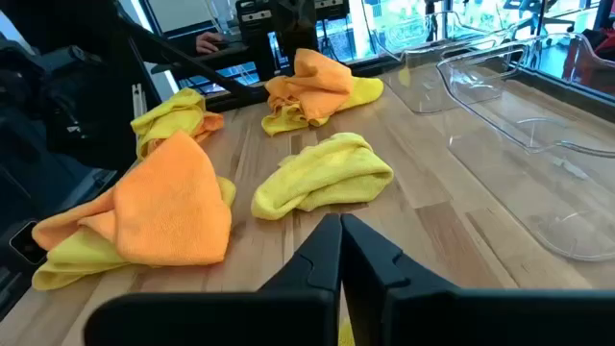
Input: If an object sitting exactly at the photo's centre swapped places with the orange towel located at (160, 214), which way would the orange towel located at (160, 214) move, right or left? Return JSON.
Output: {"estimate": "right"}
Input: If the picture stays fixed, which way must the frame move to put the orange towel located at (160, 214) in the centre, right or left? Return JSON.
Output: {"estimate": "left"}
